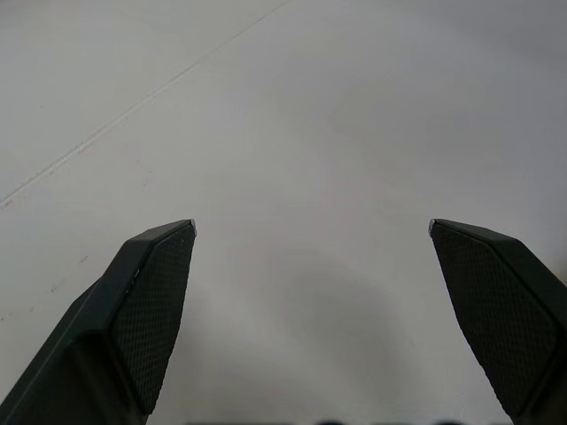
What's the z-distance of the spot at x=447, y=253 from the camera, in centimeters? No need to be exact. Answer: 9 centimeters.
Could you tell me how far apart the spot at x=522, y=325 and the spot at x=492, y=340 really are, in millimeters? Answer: 11 millimeters.
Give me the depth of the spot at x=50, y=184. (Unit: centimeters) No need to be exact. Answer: 19 centimeters.
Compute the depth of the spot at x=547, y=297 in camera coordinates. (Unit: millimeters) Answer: 61 millimeters.
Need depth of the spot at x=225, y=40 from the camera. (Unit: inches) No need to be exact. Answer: 11 inches.
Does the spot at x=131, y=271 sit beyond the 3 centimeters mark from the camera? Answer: Yes.
